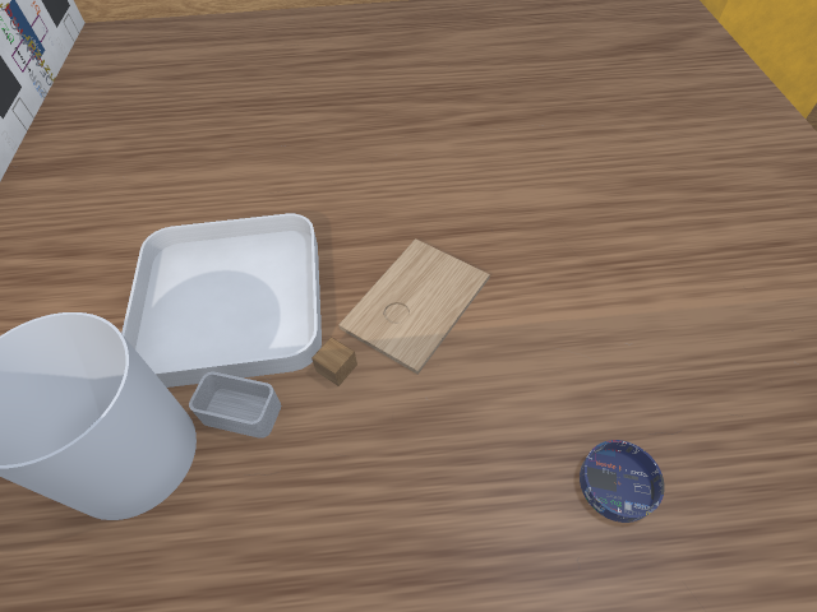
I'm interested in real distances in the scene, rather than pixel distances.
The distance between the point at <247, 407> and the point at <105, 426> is 6.7 inches.
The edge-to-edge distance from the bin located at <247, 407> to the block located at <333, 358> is 1.9 inches.
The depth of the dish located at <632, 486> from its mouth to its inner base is 0.7 inches.
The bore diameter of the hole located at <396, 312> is 1.2 inches.
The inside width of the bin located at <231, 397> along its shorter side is 1.5 inches.
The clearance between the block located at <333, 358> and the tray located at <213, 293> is 0.4 inches.
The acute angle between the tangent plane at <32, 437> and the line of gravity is 1°.
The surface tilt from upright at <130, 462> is 1°.
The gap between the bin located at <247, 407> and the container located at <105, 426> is 0.3 inches.
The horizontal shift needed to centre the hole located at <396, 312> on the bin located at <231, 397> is 7.7 inches.
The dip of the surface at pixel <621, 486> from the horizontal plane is 0°.
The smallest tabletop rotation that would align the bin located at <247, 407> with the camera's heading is 75°.
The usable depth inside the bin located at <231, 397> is 1.3 inches.
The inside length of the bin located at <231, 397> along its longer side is 2.8 inches.
